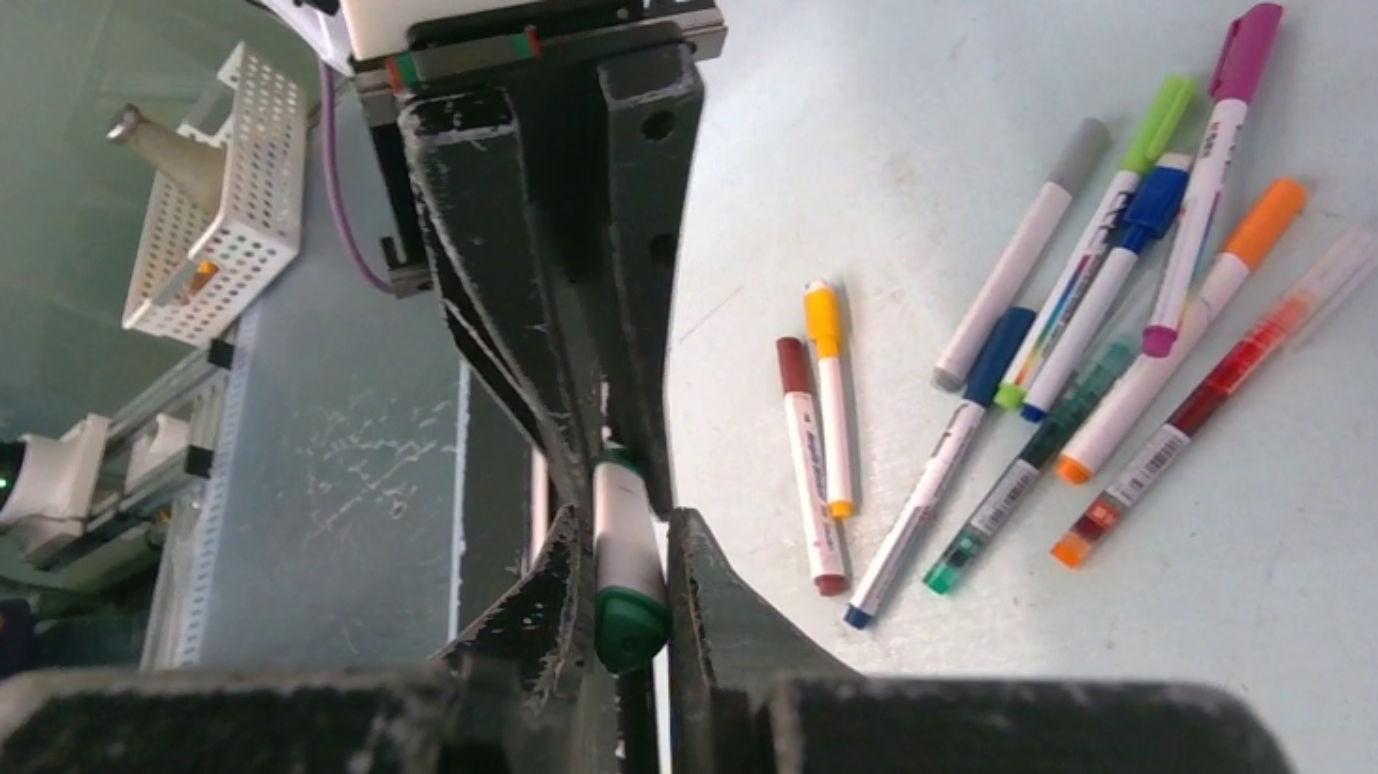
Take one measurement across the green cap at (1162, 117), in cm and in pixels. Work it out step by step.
Real size: about 4.0 cm
Edge pixels: (1134, 172), (1184, 77)
Size in pixels = sqrt((1184 - 1134)^2 + (172 - 77)^2) = 107 px
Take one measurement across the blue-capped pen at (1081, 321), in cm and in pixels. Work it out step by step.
Real size: about 10.9 cm
Edge pixels: (1023, 414), (1186, 157)
Size in pixels = sqrt((1186 - 1023)^2 + (414 - 157)^2) = 304 px
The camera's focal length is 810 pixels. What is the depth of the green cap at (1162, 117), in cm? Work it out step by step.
Distance = focal length * real size / size in pixels = 810 * 4.0 / 107 = 30.3 cm
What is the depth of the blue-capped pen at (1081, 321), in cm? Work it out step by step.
Distance = focal length * real size / size in pixels = 810 * 10.9 / 304 = 29.0 cm
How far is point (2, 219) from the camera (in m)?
1.42
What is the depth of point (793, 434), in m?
0.36
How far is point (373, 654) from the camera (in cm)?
52.2
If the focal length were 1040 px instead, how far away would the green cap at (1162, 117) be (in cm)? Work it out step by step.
Distance = focal length * real size / size in pixels = 1040 * 4.0 / 107 = 38.9 cm
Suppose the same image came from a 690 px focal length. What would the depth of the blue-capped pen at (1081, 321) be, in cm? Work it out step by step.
Distance = focal length * real size / size in pixels = 690 * 10.9 / 304 = 24.7 cm
